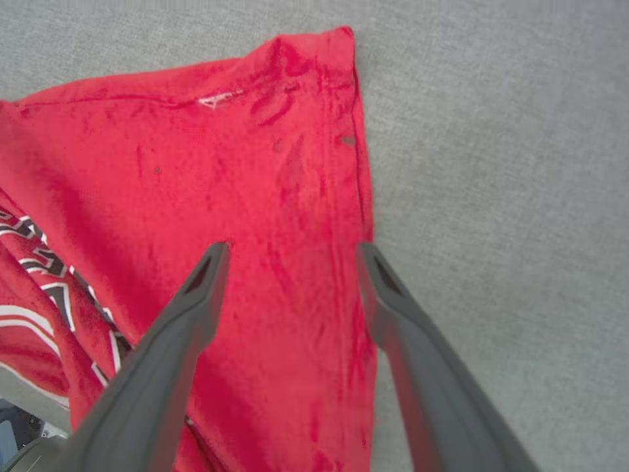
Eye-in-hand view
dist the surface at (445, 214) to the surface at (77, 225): 0.208 m.
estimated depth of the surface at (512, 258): 0.183 m.
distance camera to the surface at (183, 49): 0.180 m.
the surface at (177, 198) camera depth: 0.181 m.
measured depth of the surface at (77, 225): 0.173 m.
